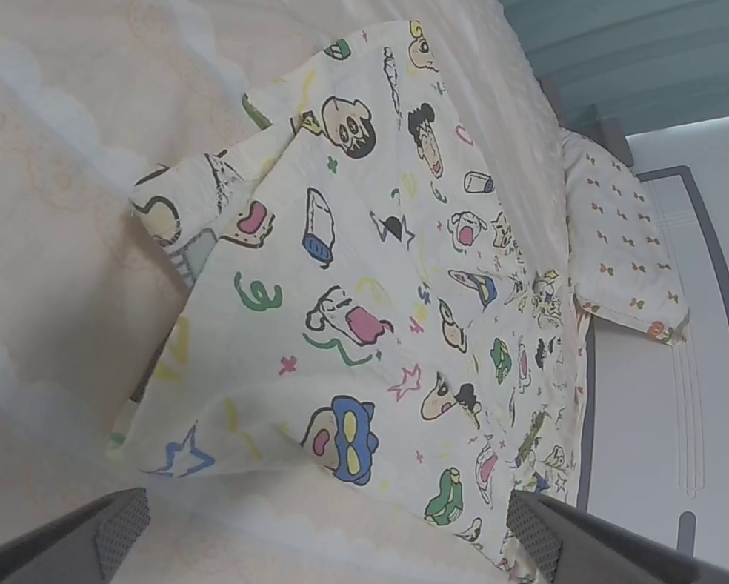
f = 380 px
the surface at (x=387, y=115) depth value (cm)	24.2
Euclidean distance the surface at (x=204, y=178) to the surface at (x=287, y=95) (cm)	8.7
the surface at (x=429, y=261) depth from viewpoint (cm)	28.7
